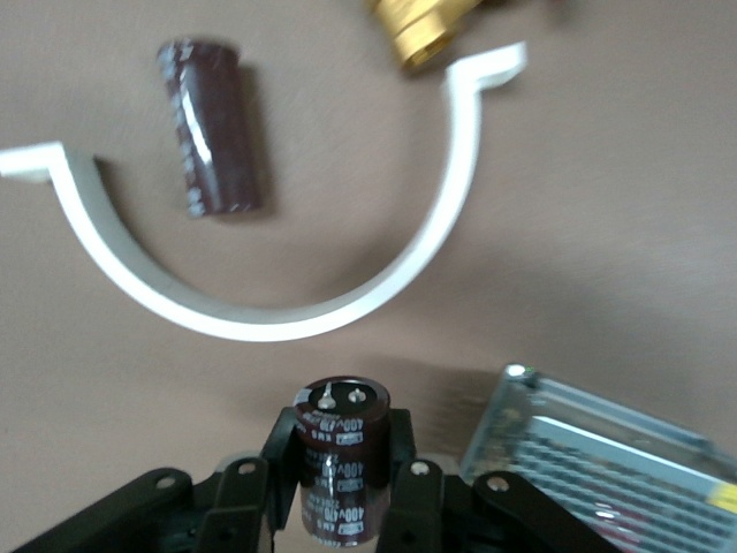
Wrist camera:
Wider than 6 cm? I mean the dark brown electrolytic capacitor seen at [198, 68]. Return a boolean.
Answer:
false
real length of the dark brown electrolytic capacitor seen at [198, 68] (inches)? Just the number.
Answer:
2.4
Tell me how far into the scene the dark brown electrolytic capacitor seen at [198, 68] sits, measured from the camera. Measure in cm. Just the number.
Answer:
15.9
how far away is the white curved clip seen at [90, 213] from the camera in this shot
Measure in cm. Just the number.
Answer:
17.1
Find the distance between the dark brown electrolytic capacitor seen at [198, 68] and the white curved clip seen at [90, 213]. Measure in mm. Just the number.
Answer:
70
